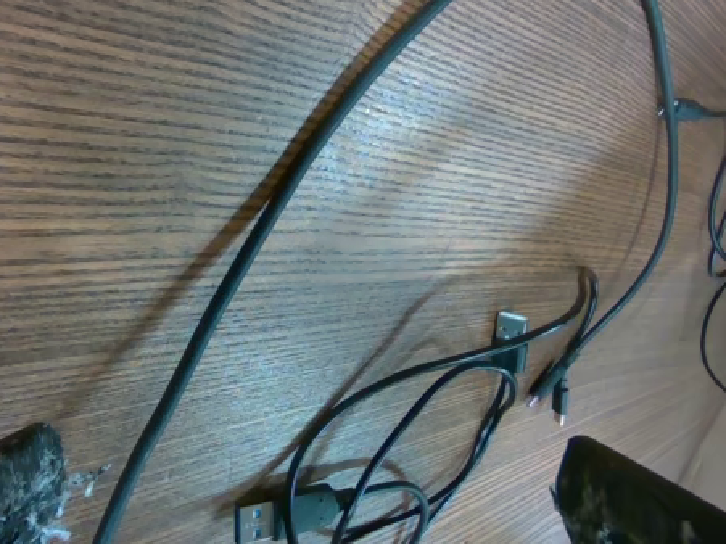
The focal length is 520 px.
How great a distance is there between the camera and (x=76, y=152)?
9.4 centimetres

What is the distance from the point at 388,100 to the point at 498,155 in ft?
0.195

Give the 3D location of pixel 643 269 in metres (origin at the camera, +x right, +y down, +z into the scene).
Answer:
(0.172, -0.001, 0.336)

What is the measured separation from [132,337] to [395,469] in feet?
0.490

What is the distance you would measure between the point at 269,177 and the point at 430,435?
6.22 inches

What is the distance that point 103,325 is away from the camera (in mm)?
112

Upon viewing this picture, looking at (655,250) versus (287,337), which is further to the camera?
(655,250)

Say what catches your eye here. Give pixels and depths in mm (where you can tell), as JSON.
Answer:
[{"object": "long cord", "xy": [279, 205]}, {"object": "USB plug", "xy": [261, 517], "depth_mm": 179}]

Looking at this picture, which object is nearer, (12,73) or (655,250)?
(12,73)

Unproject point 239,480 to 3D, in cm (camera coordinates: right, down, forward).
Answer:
(-4.0, 6.7, 16.4)

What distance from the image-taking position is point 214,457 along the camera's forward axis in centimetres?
15.2

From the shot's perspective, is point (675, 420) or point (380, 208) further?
point (675, 420)

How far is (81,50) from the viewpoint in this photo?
3.48 inches

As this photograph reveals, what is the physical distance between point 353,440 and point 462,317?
65 mm

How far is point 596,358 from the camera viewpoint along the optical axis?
349mm

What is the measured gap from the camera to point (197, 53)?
0.102 m

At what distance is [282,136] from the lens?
4.87 inches

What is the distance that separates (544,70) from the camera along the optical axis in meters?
0.183
